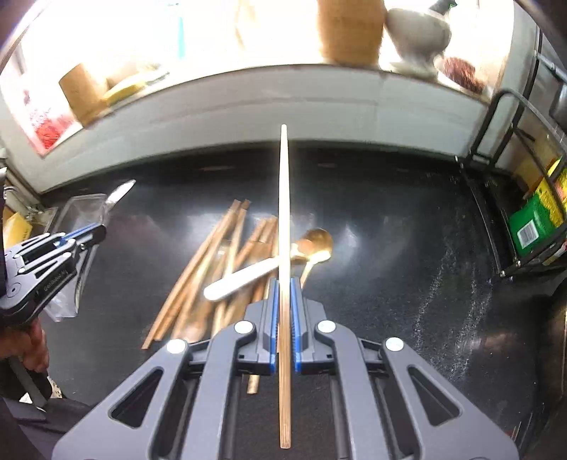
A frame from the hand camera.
Q1. How do the surface at <121, 140> and the surface at <286, 61> compare, which is closer to the camera?
A. the surface at <121, 140>
B. the surface at <286, 61>
A1. B

Q2. What's the length of the vector from the surface at <211, 330> to the surface at <223, 300>?
A. 59 mm
B. 40 mm
A2. B

Q3. Is the surface at <362, 132> nearer the camera than the surface at <366, 360>, or is it the reverse?
A. the surface at <366, 360>
B. the surface at <362, 132>
A3. A

Q4. Distance from camera to the surface at <211, 330>: does it exceed 98 mm?
A. Yes
B. No
A4. A

Q5. distance camera the surface at <123, 370>
A. 287 mm
B. 201 mm
A5. B

Q6. Say how far the surface at <366, 360> is from the surface at <286, 61>.
A. 321 mm
B. 637 mm
C. 1262 mm
A6. A

